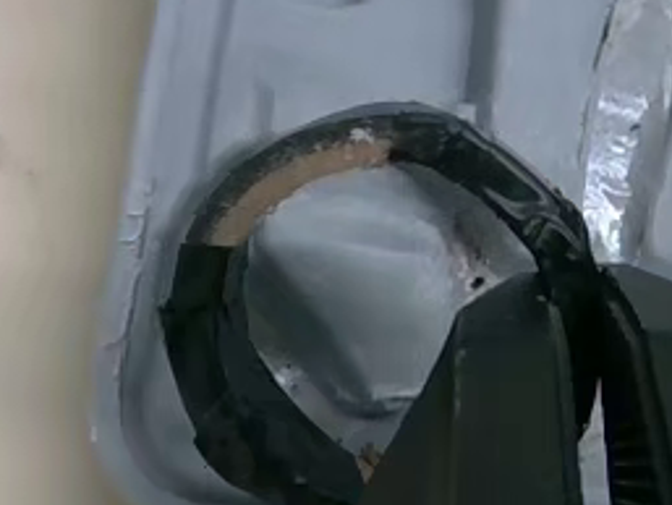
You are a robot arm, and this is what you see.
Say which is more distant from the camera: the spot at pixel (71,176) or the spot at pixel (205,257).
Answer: the spot at pixel (71,176)
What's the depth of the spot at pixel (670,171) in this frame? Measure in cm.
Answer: 14.9 centimeters
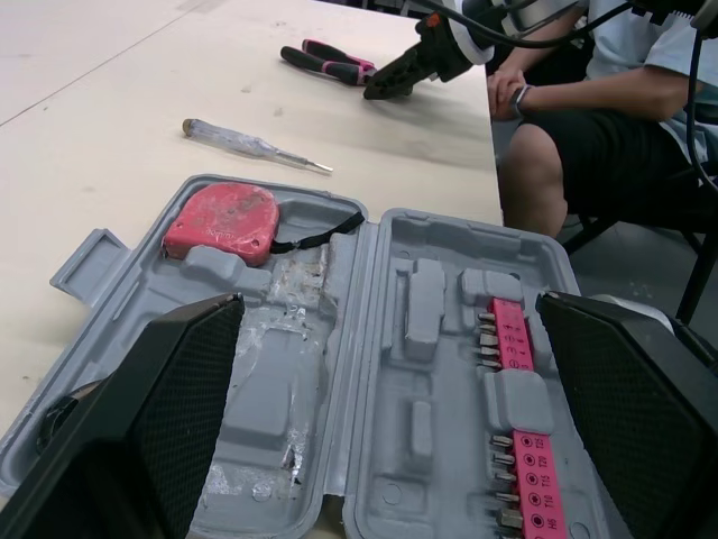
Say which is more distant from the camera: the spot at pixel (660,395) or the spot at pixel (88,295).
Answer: the spot at pixel (88,295)
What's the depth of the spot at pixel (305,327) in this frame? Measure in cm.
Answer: 22.9 centimeters
